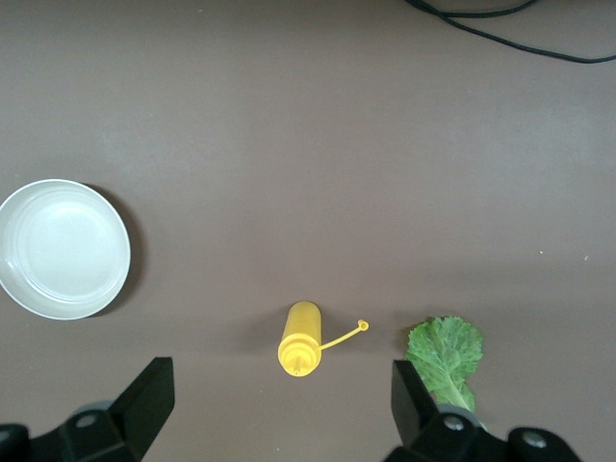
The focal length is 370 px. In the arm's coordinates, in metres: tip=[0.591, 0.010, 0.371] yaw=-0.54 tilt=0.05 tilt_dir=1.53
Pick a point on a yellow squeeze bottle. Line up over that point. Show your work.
Yellow squeeze bottle: at (300, 346)
Going straight down, the gripper lands at: (307, 256)
Gap right in the image ~ -0.004 m
Gap up in the image ~ -0.078 m
Image right, in the arm's axes = (cos(yaw), sin(yaw)) = (cos(-0.54), sin(-0.54)) = (0.858, -0.514)
Image up, in the arm's axes = (-sin(yaw), cos(yaw)) = (0.514, 0.858)
Move = gap right * image right + gap up * image up = -0.004 * (0.858, -0.514) + (-0.078) * (0.514, 0.858) = (-0.044, -0.065) m
Target = tip + move = (0.591, 0.010) + (-0.044, -0.065) = (0.547, -0.055) m
Length of the move = sqrt((-0.044)**2 + (-0.065)**2) = 0.078 m
Lined up already (within 0.02 m)? 0.078 >= 0.02, so no
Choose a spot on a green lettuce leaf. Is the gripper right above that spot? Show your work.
Green lettuce leaf: at (444, 351)
Going straight down, the gripper lands at: (307, 256)
Gap right in the image ~ 0.192 m
Gap up in the image ~ -0.137 m
Image right, in the arm's axes = (cos(yaw), sin(yaw)) = (cos(-0.54), sin(-0.54)) = (0.858, -0.514)
Image up, in the arm's axes = (-sin(yaw), cos(yaw)) = (0.514, 0.858)
Move = gap right * image right + gap up * image up = 0.192 * (0.858, -0.514) + (-0.137) * (0.514, 0.858) = (0.094, -0.216) m
Target = tip + move = (0.591, 0.010) + (0.094, -0.216) = (0.685, -0.206) m
Length of the move = sqrt(0.094**2 + (-0.216)**2) = 0.236 m
Lined up (within 0.02 m)? 0.236 >= 0.02, so no
